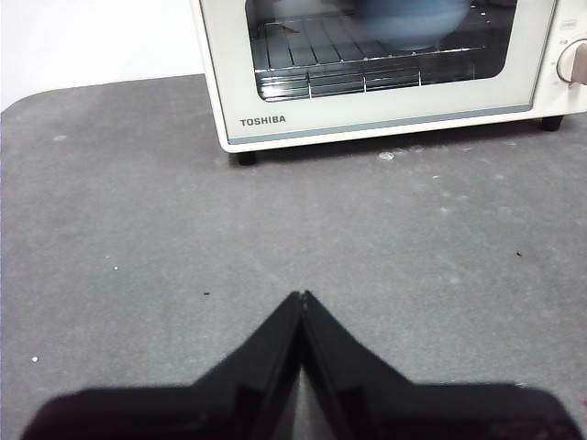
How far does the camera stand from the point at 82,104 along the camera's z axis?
605 millimetres

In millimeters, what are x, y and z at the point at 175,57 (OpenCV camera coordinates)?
(-200, -262, 669)

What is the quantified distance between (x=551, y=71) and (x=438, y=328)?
0.919 feet

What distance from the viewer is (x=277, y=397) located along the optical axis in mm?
85

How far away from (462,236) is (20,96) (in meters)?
0.71

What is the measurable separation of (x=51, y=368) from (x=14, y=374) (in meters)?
0.02

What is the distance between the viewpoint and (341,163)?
41.5cm

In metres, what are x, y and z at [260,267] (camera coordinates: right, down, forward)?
(-0.029, 0.034, 0.302)

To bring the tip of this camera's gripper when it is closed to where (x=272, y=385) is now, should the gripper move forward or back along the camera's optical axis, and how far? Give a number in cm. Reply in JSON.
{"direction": "back", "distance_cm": 4.3}

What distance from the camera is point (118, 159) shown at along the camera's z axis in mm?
458

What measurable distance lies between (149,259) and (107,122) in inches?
12.14

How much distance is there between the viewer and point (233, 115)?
0.38 metres

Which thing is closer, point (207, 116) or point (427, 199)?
point (427, 199)

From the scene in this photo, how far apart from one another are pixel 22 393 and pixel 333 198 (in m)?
0.26

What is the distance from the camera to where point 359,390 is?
5.8cm

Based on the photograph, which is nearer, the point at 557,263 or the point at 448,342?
the point at 448,342

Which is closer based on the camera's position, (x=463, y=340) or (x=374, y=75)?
(x=463, y=340)

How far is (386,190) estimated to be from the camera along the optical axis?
1.216 ft

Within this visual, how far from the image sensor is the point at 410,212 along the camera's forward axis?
342 mm

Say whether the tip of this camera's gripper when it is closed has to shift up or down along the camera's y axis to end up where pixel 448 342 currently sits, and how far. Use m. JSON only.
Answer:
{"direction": "down", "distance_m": 0.040}

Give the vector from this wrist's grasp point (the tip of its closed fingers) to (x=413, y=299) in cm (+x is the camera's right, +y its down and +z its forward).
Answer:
(7.1, 2.1, 14.4)

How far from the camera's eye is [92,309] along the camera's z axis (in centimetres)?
28.1

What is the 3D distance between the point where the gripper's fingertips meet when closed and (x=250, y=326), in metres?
0.14

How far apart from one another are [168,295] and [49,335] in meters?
0.07

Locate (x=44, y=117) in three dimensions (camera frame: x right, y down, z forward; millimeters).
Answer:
(-352, -141, 575)

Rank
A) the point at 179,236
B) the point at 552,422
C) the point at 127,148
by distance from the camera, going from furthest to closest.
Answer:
the point at 127,148
the point at 179,236
the point at 552,422

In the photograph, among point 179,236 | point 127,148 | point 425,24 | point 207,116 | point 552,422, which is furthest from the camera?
point 207,116
